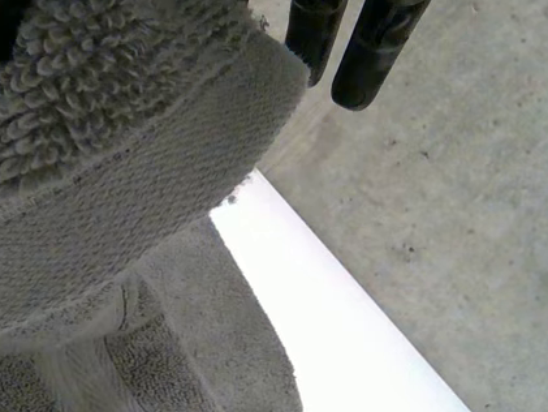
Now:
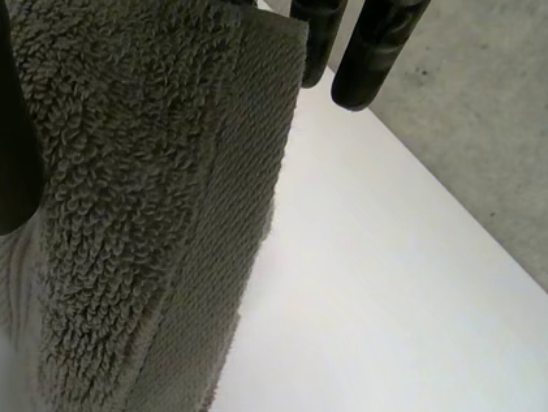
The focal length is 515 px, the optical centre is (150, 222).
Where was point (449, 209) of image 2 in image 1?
[443, 397]
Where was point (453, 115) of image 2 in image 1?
[441, 295]
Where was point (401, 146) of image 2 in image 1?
[388, 322]
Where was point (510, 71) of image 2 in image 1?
[498, 258]
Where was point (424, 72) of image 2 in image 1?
[411, 249]
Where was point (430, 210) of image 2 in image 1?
[425, 399]
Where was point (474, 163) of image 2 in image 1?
[465, 348]
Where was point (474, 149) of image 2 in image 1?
[464, 333]
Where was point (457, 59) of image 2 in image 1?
[444, 240]
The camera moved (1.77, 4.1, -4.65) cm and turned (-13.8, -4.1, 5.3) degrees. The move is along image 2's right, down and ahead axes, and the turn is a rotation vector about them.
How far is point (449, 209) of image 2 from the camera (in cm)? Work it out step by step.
Same point in image 1: (443, 397)
Lens distortion: small
Corrected for the turn = (443, 397) rotated by (13.8, 4.1, -5.3) degrees = (489, 243)
Shift in x = 489 - 449 = 40 px
Pixels from centre = 489 - 150 = 339 px
Depth = (focal length × move right - pixels from centre × move ahead) / shift = (515 × 1.77 - 339 × (-4.65)) / 40 = (911.55 - (-1576.35)) / 40 = 2487.9 / 40 = 62.2 cm
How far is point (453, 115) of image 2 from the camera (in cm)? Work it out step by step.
Same point in image 1: (441, 295)
Lens distortion: small
Corrected for the turn = (441, 295) rotated by (13.8, 4.1, -5.3) degrees = (492, 141)
Shift in x = 492 - 453 = 39 px
Pixels from centre = 492 - 150 = 342 px
Depth = (focal length × move right - pixels from centre × move ahead) / shift = (515 × 1.77 - 342 × (-4.65)) / 39 = (911.55 - (-1590.3)) / 39 = 2501.85 / 39 = 64.1 cm
